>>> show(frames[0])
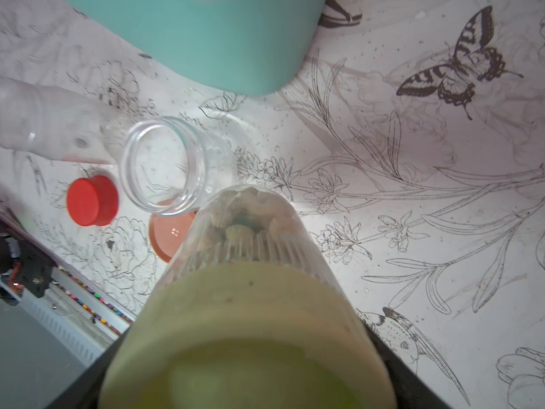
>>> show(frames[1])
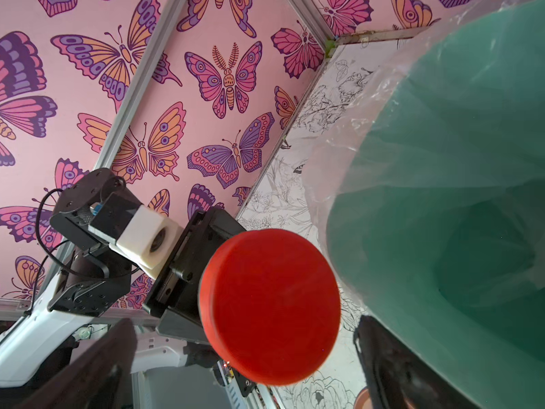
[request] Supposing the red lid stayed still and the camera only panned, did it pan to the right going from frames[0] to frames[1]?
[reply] no
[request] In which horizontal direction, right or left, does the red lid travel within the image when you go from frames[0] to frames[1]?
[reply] right
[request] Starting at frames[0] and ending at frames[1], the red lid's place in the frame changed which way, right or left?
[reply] right
